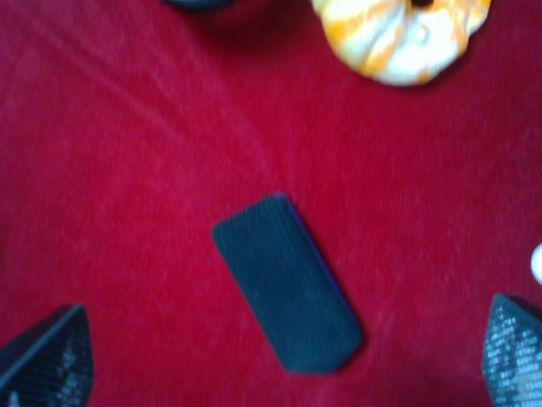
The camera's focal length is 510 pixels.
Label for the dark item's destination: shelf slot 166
What about the black eraser block at pixel (286, 281), within 40 centimetres of the jaw tips? (Y/N) -> Y
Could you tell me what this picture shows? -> A dark block with a bluish side lies on a red cloth, with a glossy orange-and-white object and part of a dark rounded item at the top, a bit of something white at the right edge, and gripper fingers in the lower corners.
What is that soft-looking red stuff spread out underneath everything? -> It looks like a red cloth.
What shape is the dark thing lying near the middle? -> It is a rectangular block with slightly rounded corners.
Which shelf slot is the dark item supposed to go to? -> It should go to shelf slot 166.
